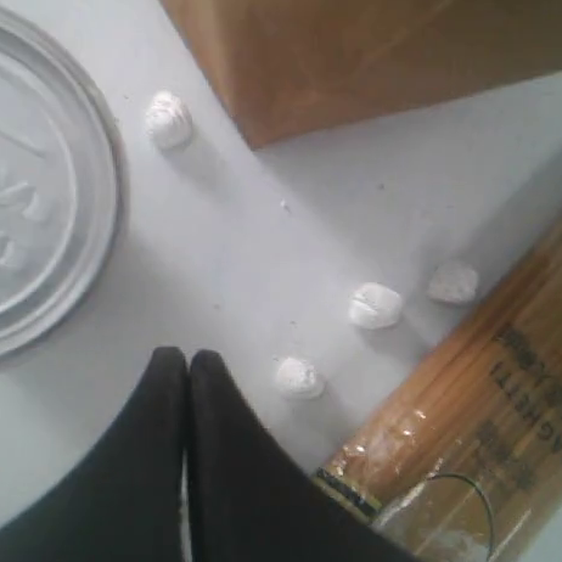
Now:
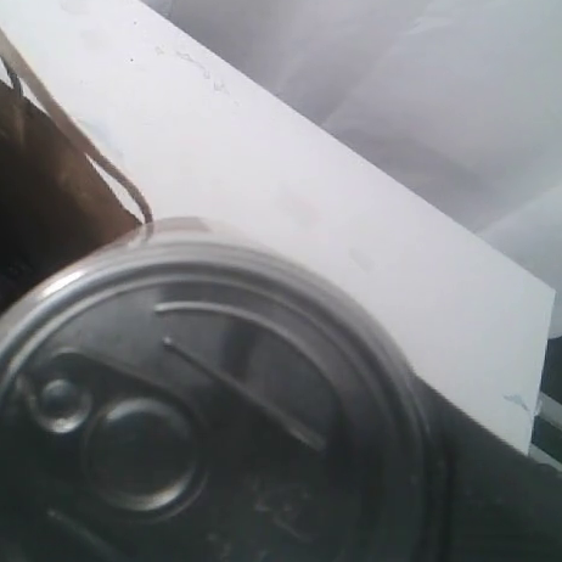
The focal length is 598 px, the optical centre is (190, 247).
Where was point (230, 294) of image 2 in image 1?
moved
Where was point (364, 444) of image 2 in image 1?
moved
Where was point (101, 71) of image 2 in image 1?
out of view
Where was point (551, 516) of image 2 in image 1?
on the gripper
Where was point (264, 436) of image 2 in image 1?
moved
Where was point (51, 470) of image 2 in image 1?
moved
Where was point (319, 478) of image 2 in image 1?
moved
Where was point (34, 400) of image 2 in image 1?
moved
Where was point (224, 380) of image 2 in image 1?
moved
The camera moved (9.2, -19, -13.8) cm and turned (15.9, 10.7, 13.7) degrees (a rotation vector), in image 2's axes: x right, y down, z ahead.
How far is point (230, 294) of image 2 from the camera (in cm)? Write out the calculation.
Match in image 1: it moved, so can't triangulate
Depth ≈ 8.8 cm
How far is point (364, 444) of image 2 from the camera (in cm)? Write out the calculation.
Match in image 1: it moved, so can't triangulate
Depth ≈ 8.7 cm
